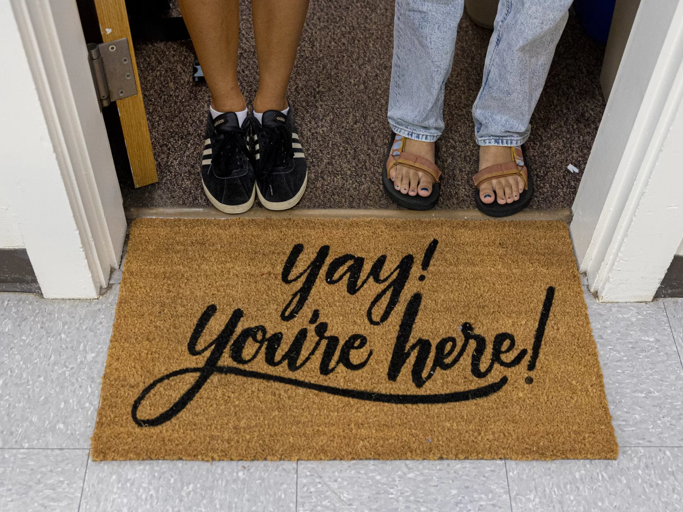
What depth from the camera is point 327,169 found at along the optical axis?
1.39m

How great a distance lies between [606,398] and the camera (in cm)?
105

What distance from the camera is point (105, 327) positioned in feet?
3.67

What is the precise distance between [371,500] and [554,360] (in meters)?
0.40

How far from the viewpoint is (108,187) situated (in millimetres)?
1145

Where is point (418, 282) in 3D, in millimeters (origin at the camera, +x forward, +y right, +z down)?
(1186, 145, 51)

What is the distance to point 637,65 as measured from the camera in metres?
0.96

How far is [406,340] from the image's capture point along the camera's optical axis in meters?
1.10

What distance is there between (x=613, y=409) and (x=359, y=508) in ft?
1.49

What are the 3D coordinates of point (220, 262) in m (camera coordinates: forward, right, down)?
(1.21, -0.23, 0.01)

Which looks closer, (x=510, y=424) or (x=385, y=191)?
(x=510, y=424)

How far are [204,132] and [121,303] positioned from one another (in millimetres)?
490

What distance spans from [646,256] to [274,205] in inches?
27.7

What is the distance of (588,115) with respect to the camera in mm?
1505

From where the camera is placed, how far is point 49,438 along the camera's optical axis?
3.24 ft

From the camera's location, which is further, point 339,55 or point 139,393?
point 339,55

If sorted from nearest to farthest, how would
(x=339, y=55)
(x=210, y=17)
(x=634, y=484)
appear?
(x=634, y=484)
(x=210, y=17)
(x=339, y=55)

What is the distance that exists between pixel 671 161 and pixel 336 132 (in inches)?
29.0

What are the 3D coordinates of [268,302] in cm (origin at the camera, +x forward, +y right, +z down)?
(115, -13, 9)

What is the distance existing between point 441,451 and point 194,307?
498 mm

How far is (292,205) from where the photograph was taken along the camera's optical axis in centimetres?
130

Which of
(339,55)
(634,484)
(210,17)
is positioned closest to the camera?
(634,484)

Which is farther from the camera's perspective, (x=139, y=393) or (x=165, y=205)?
(x=165, y=205)
